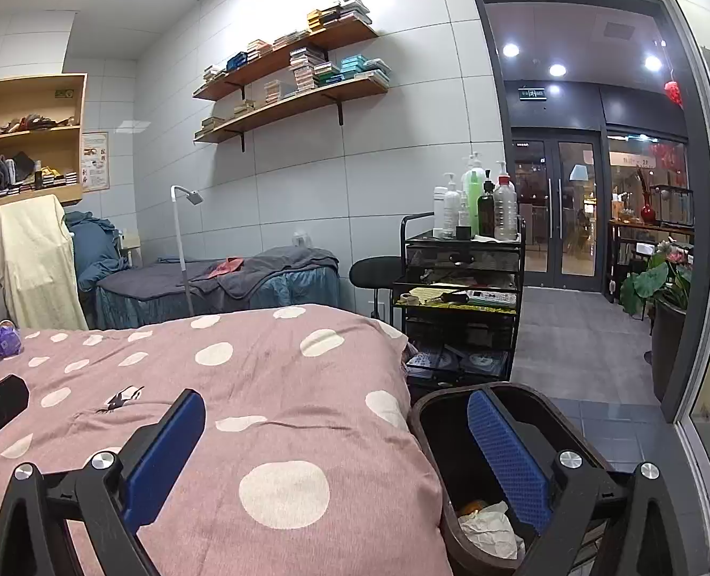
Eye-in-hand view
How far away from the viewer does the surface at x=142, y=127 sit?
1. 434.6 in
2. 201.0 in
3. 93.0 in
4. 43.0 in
3.

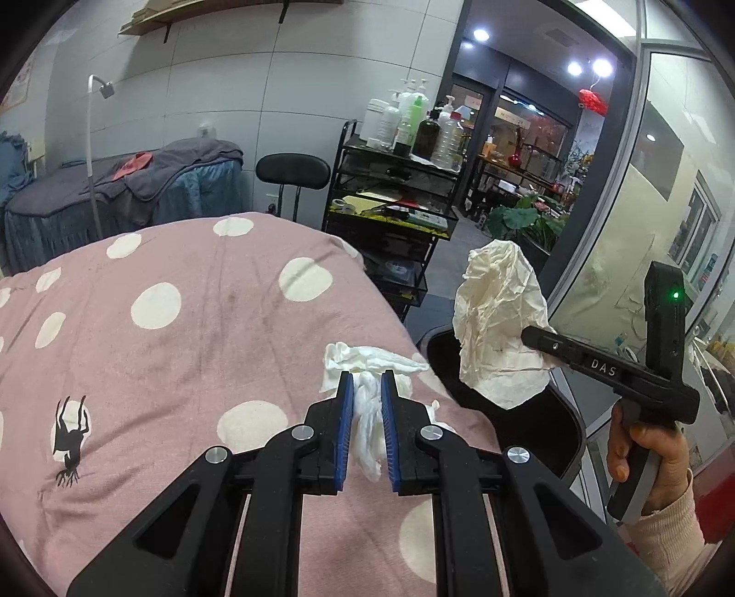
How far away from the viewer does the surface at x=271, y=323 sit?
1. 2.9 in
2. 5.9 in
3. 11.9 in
3.

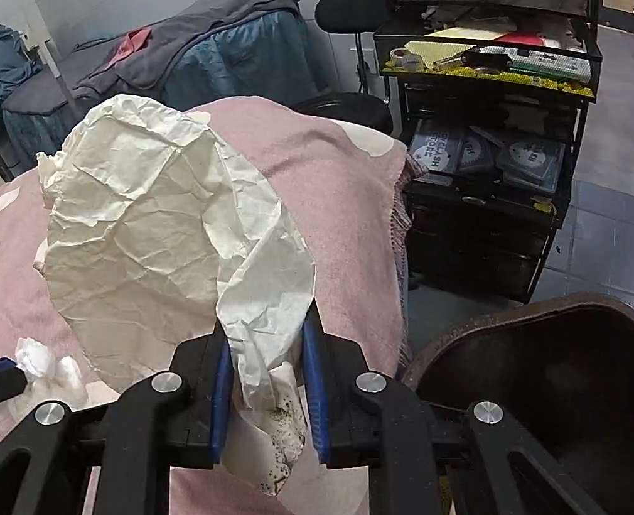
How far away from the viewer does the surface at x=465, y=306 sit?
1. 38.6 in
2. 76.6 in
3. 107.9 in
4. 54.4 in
1.

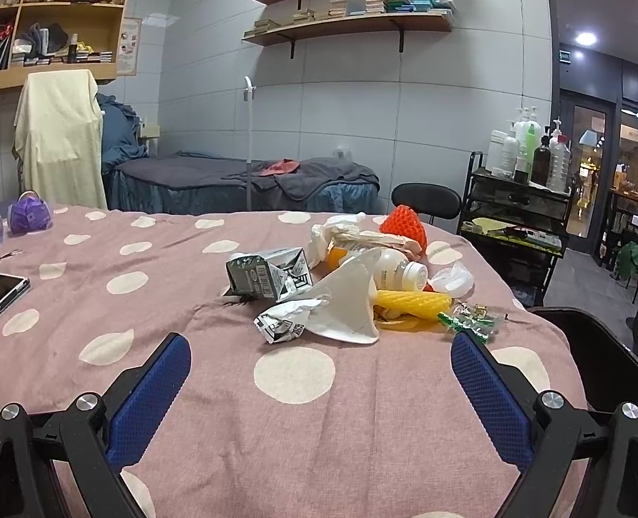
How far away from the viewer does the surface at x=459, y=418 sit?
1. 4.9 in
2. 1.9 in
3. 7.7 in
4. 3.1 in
3.

